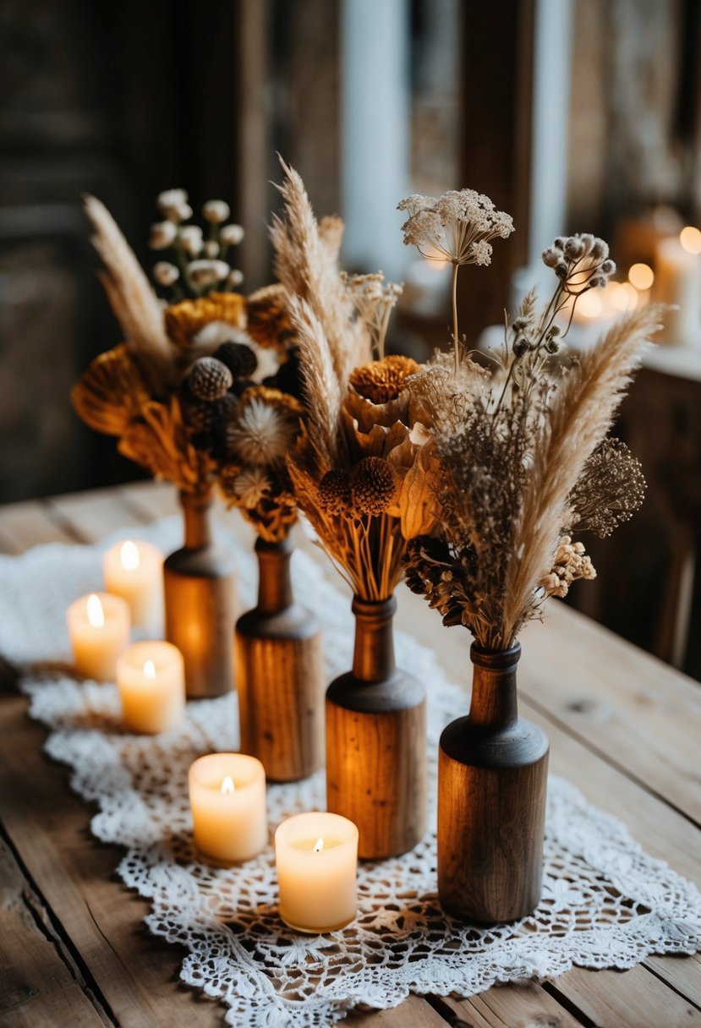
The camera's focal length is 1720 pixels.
Jaw opening for the wooden vase at pixel (491, 800)? Use centimeters. Tell me briefly. -> It's about 7.1 cm across.
Decide: the dried flower arrangement at pixel (520, 437) or the small votive candle at pixel (316, 871), larger in actual size. Tell me briefly. -> my pick is the dried flower arrangement
How wide is the small votive candle at pixel (316, 871), so I know how far to open the claw? Use centimeters. Tell me briefly. -> About 5.4 cm across.
What's the real length of the wooden vase at pixel (491, 800), longest dimension? Use centimeters. Tell me briefly. -> Roughly 18.4 cm at its longest.
what depth is the small votive candle at pixel (316, 871) at
Use centimeters. Tell me briefly. -> About 117.7 cm from the camera.
